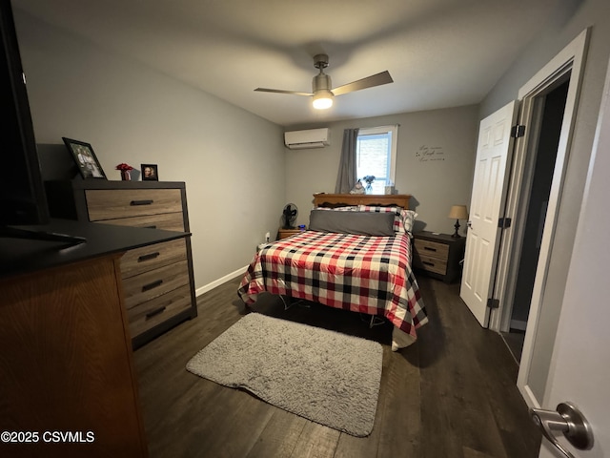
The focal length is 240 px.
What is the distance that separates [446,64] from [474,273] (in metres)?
2.03

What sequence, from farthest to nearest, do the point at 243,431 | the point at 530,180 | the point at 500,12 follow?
the point at 530,180, the point at 500,12, the point at 243,431

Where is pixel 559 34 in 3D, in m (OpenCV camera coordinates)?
(1.57, -1.20, 1.49)

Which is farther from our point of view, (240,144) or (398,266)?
(240,144)

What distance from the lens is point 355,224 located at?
127 inches

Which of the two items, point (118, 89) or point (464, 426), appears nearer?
point (464, 426)

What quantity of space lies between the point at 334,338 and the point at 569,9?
2.64 meters

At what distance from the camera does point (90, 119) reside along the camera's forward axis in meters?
1.92

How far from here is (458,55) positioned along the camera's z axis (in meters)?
2.08

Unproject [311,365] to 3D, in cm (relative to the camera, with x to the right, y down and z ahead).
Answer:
(4, 99, 175)

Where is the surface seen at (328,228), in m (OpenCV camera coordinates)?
(0.32, -0.01, 3.35)

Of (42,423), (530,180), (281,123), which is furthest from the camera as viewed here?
(281,123)

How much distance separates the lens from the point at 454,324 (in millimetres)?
2260

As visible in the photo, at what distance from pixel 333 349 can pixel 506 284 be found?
1595 mm

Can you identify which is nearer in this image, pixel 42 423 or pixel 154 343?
pixel 42 423

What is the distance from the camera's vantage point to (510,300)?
2096 mm

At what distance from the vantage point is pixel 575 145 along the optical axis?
1.21 metres

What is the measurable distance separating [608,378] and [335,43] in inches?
89.9

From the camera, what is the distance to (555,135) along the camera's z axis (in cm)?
198

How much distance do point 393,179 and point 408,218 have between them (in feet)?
2.50

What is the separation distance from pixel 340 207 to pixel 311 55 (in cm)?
230

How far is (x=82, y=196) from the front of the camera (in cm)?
160

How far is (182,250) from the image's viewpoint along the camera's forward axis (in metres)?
2.27
